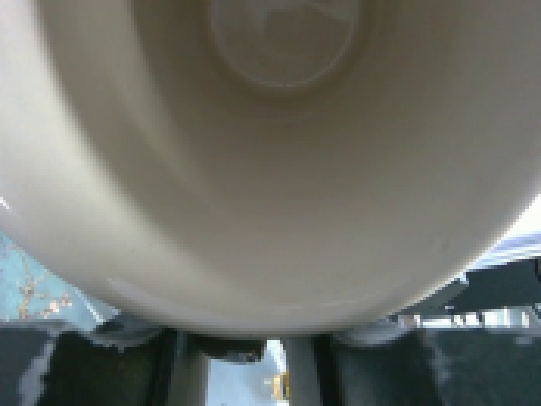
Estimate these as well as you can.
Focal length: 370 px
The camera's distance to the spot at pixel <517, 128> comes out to 0.068m.
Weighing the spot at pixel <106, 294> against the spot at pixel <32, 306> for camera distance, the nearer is the spot at pixel <106, 294>.
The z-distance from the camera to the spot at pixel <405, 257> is 0.073m.
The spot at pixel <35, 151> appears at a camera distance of 0.068m.
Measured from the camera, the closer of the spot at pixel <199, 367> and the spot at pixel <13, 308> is the spot at pixel <199, 367>.
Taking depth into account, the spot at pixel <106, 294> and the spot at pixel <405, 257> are 0.059m apart.
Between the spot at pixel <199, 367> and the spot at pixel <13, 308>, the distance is 0.350m.
